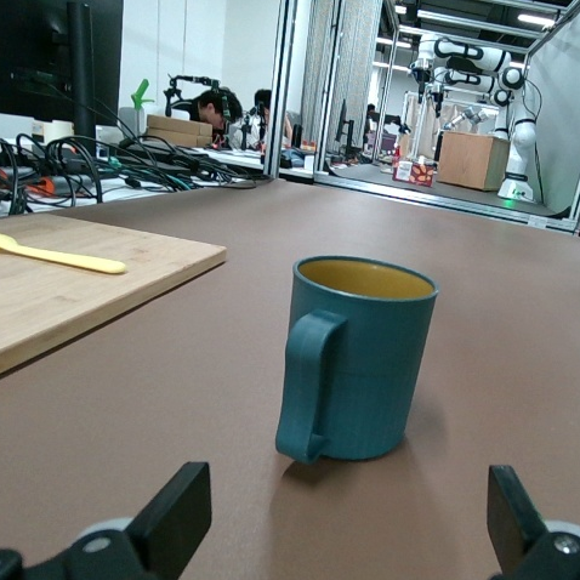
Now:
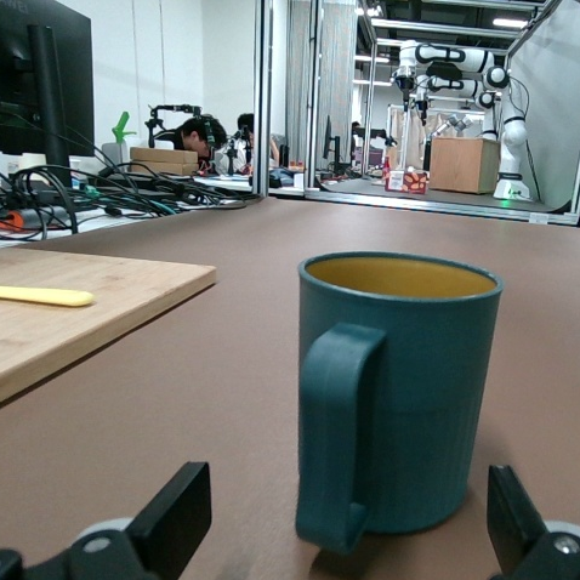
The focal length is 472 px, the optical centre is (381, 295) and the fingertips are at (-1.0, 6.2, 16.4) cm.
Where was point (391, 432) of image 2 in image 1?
[346, 386]
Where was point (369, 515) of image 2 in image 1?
[326, 444]
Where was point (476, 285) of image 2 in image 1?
[419, 290]
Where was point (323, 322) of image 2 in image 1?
[306, 306]
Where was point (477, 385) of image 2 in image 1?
[413, 361]
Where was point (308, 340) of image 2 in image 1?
[295, 318]
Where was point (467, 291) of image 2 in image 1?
[410, 294]
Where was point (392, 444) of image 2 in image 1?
[346, 396]
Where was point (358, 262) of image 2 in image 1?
[338, 264]
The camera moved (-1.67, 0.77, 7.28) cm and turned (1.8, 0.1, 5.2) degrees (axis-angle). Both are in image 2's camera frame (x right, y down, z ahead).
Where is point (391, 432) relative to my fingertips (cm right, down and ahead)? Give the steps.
In image 1: (346, 386)
Lens distortion: small
Without the rotation = (346, 386) rotated by (-1.8, -0.1, -5.2) degrees = (354, 404)
Disparity in x = 354 − 391 = -37 px
Pixels from centre = 354 − 381 = -27 px
Depth = (focal length × move right − pixels from centre × move ahead) / disparity = (472 × (-1.67) − (-27) × 7.28) / (-37) = (-788.24 − (-196.56)) / (-37) = -591.68 / (-37) = 16.0 cm
Right of the camera = (x − centre x) × depth / focal length = (391 − 381) × 16.0 / 472 = 0.3 cm
Down from the camera = (y − centre y) × depth / focal length = (432 − 295) × 16.0 / 472 = 4.6 cm
Offset = (right, down, depth) − fingertips = (0.3, 4.6, 16.0) − (-1.0, 6.2, 16.4) = (1.3, -1.6, -0.4) cm
Between the fingers? maybe
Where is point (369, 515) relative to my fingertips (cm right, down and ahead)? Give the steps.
In image 1: (326, 444)
Lens distortion: small
Without the rotation = (326, 444) rotated by (-1.8, -0.1, -5.2) degrees = (339, 465)
Disparity in y = 465 − 515 = -50 px
Pixels from centre = 465 − 295 = 170 px
Depth = (focal length × move down − pixels from centre × move ahead) / disparity = (472 × 0.77 − 170 × 7.28) / (-50) = (363.44 − 1237.6) / (-50) = -874.16 / (-50) = 17.5 cm
Right of the camera = (x − centre x) × depth / focal length = (369 − 381) × 17.5 / 472 = -0.4 cm
Down from the camera = (y − centre y) × depth / focal length = (515 − 295) × 17.5 / 472 = 8.2 cm
Offset = (right, down, depth) − fingertips = (-0.4, 8.2, 17.5) − (-1.0, 6.2, 16.4) = (0.6, 2.0, 1.1) cm
Between the fingers? no
